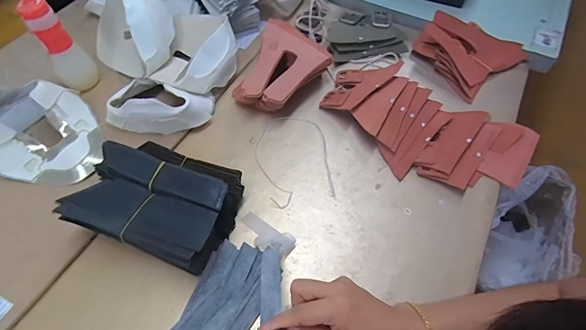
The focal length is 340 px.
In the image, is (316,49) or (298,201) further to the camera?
(316,49)

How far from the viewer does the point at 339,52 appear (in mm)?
702

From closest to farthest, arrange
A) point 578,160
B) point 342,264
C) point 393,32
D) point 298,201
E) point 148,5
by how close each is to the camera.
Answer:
point 342,264
point 298,201
point 148,5
point 393,32
point 578,160

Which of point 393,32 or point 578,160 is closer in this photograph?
point 393,32

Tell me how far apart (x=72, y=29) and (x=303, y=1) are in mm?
547

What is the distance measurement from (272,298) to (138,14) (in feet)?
1.80

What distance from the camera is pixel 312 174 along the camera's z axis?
22.45 inches

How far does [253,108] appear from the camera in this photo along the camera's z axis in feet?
2.12

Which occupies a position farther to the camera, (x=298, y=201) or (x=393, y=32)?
(x=393, y=32)

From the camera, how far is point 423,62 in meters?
0.70

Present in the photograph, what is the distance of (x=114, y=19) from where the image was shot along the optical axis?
0.75 m

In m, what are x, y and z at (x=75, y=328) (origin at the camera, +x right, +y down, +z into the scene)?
(-0.290, 0.218, 0.450)

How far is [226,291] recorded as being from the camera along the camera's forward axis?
0.45 m

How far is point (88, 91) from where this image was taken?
0.68 meters

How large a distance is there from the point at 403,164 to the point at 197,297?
379 mm

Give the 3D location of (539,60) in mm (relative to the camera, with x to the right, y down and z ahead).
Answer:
(501, -211, 684)

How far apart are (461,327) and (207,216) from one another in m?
0.31

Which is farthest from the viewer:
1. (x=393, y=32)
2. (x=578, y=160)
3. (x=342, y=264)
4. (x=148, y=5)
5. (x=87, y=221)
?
(x=578, y=160)

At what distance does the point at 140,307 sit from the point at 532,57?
83.9 centimetres

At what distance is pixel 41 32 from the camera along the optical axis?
22.56 inches

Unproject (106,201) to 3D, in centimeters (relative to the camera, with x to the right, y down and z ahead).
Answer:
(-24.8, 4.9, 44.8)

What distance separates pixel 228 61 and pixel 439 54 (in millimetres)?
417

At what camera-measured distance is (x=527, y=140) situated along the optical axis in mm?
593
